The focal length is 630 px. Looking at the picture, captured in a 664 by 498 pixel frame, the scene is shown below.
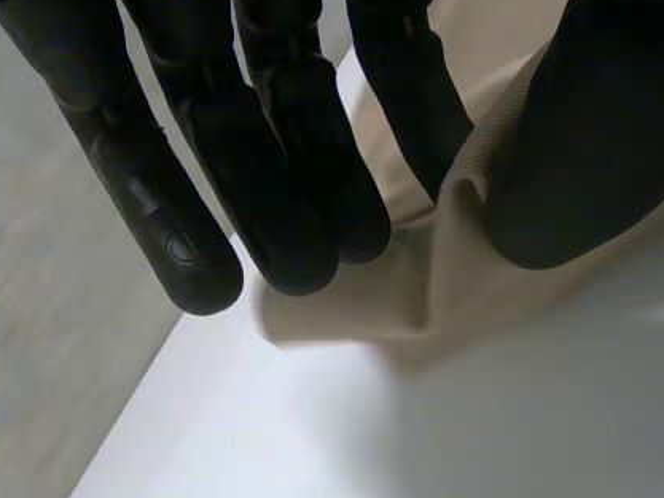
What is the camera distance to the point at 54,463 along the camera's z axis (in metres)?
0.468

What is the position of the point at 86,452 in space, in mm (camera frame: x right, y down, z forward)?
(-187, 156, 476)

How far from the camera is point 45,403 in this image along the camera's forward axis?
469 mm

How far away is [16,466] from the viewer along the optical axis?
0.457 m

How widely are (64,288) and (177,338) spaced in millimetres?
92

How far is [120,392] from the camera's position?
49.1cm

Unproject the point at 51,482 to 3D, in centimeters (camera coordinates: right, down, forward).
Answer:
(-21.0, 17.6, 46.5)

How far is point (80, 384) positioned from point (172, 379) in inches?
3.79

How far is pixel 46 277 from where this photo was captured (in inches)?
18.71

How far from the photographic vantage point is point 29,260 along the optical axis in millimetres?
471

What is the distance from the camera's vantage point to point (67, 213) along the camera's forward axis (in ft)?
1.593

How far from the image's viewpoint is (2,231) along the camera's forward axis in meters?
0.464

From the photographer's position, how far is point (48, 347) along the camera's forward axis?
472mm

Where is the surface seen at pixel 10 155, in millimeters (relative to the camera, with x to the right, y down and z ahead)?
(-232, -67, 471)
